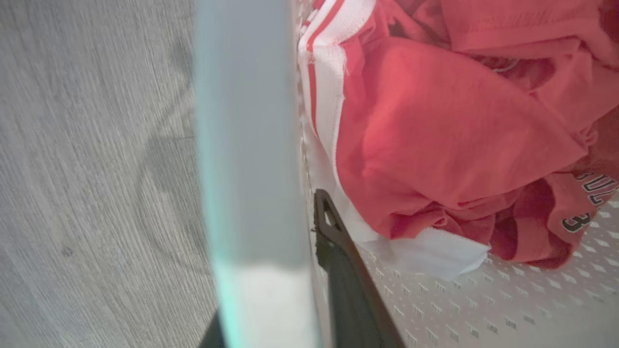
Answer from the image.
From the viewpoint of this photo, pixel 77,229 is 19.4 cm away.
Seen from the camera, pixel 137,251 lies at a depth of 20.4 cm.
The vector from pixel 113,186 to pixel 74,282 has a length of 10.9 cm.
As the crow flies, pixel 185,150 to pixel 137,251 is 10.4 cm.
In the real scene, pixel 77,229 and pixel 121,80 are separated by 13.3 cm, point to point.
